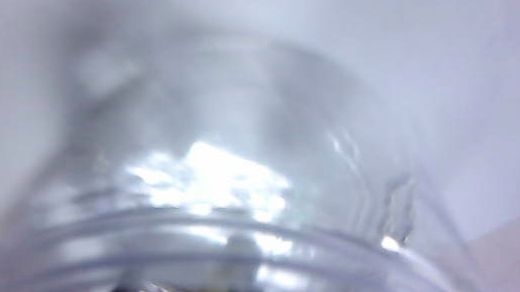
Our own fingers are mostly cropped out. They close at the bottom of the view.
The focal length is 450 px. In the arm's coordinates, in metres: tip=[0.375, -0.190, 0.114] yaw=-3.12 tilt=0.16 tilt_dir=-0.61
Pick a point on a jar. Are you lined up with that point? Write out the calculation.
Jar: pixel (237, 193)
Going straight down, the gripper lands at: (216, 198)
Error right in the image ≈ 0.005 m
Error up in the image ≈ 0.002 m
Image right, in the arm's axes = (cos(yaw), sin(yaw)) = (cos(-3.12), sin(-3.12)) = (-1.000, -0.022)
Image up, in the arm's axes = (-sin(yaw), cos(yaw)) = (0.022, -1.000)
Move = error right * image right + error up * image up = 0.005 * (-1.000, -0.022) + 0.002 * (0.022, -1.000) = (-0.005, -0.002) m
Target = tip + move = (0.375, -0.190) + (-0.005, -0.002) = (0.370, -0.192) m
Distance to move = sqrt((-0.005)^2 + (-0.002)^2) = 0.005 m
Lined up (within 0.02 m)? 0.005 < 0.02, so yes
